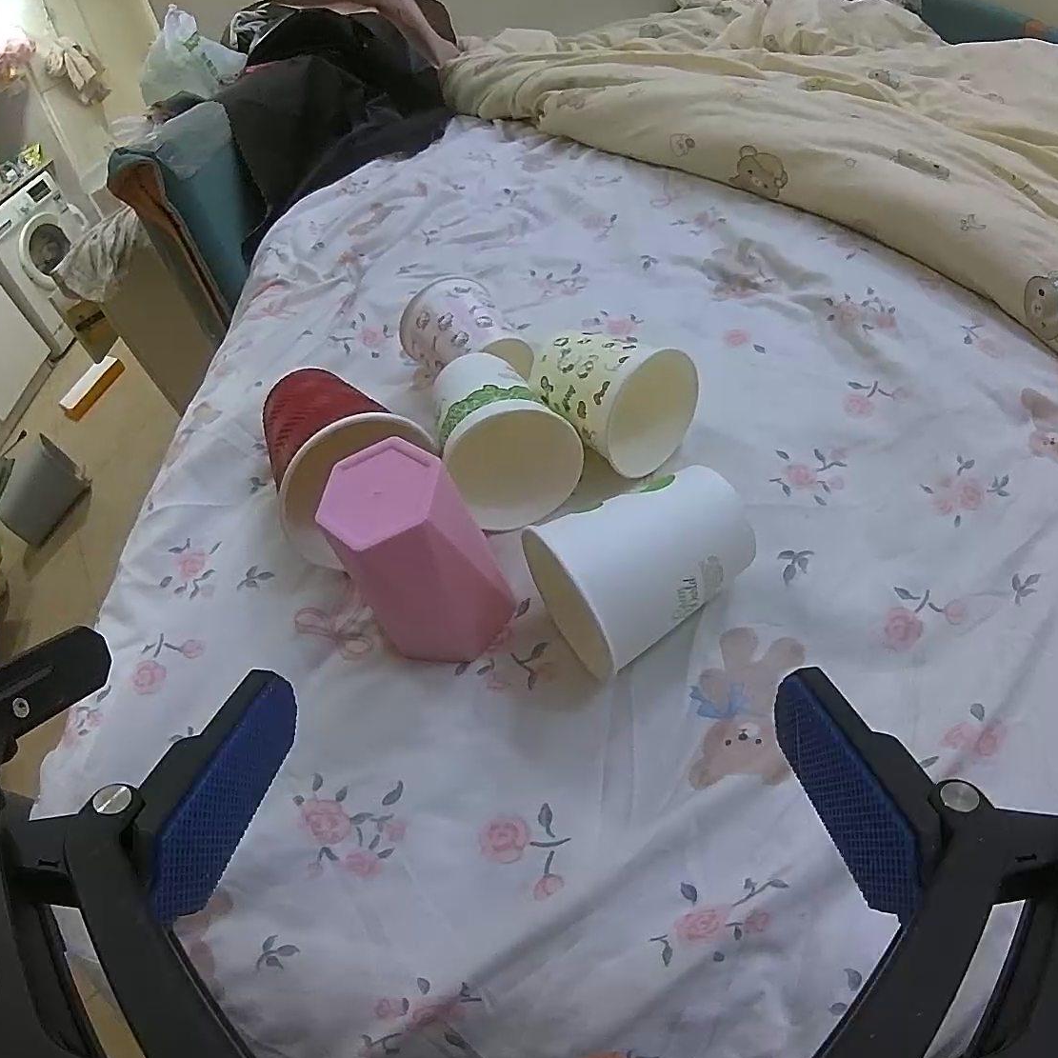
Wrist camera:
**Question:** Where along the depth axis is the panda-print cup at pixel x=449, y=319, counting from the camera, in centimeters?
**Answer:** 34.0 centimeters

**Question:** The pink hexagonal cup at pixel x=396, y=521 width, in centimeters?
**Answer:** 5.3 centimeters

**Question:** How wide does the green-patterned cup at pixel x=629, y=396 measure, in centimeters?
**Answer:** 5.6 centimeters

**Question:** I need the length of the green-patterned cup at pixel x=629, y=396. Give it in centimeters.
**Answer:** 8.7 centimeters

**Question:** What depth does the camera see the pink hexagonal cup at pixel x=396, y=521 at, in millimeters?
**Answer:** 204 millimeters

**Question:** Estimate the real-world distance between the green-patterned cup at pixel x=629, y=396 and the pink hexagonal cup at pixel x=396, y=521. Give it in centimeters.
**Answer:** 13.4 centimeters

